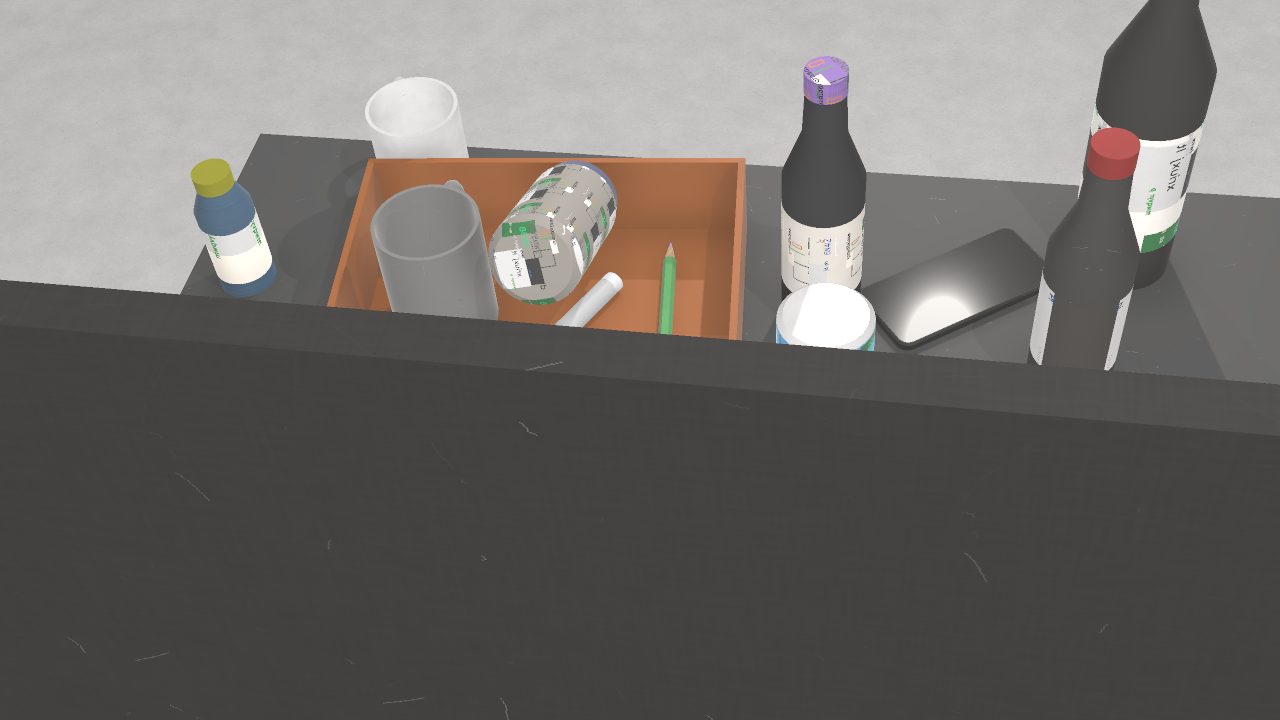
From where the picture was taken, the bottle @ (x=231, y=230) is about 4.0 ft away.
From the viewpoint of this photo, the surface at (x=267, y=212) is 4.4 ft away.
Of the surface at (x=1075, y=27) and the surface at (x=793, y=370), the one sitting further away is the surface at (x=1075, y=27).
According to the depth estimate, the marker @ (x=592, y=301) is 4.0 ft from the camera.
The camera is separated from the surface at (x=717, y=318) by 4.0 ft.
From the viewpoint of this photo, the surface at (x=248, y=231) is 4.0 ft away.
